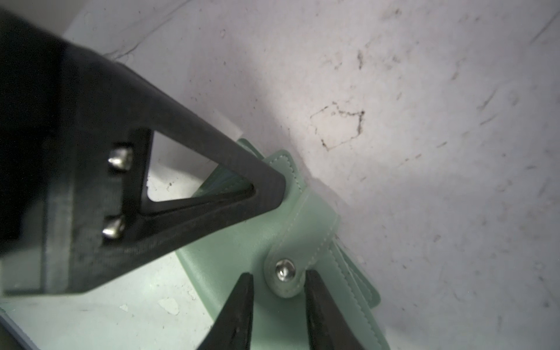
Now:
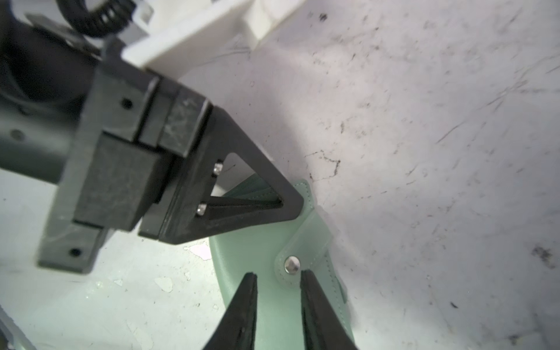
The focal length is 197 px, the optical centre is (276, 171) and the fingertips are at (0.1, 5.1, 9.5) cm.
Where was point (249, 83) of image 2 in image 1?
[219, 34]
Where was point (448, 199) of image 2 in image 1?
out of view
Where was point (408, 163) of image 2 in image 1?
[479, 90]
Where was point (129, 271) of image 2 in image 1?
[132, 294]
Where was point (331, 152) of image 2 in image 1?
[348, 101]
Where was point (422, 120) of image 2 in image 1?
[497, 10]
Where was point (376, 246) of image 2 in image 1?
[440, 228]
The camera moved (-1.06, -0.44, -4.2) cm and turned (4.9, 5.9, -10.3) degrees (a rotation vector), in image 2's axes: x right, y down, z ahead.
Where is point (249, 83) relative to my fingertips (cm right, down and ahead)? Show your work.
In image 1: (219, 34)
Lens distortion: small
With the camera's turn undone = (219, 34) rotated by (-4.9, -5.9, 10.3) degrees = (224, 45)
Shift in y = 45 - 83 = -38 px
Pixels from centre = 45 - 171 = -126 px
Depth = (focal length * move down - pixels from centre * move ahead) / shift = (197 * (-0.44) - (-126) * (-4.2)) / (-38) = (-86.68 - 529.2) / (-38) = -615.88 / (-38) = 16.2 cm
Right of the camera ~ -2.2 cm
Down from the camera ~ -6.7 cm
From the fingertips = (right, down, depth) - fingertips = (-2.2, -6.7, 16.2) - (0.1, 5.1, 9.5) = (-2.3, -11.8, 6.7) cm
Between the fingers? no
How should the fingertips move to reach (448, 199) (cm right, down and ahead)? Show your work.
In image 1: out of view, so can't triangulate
Depth by eye ~ 12.6 cm
Right of the camera = (x - centre x) * depth / focal length = (448 - 276) * 12.6 / 197 = 11.0 cm
Down from the camera = (y - centre y) * depth / focal length = (199 - 171) * 12.6 / 197 = 1.8 cm
From the fingertips = (right, down, depth) - fingertips = (11.0, 1.8, 12.6) - (0.1, 5.1, 9.5) = (10.9, -3.3, 3.1) cm
Between the fingers? no
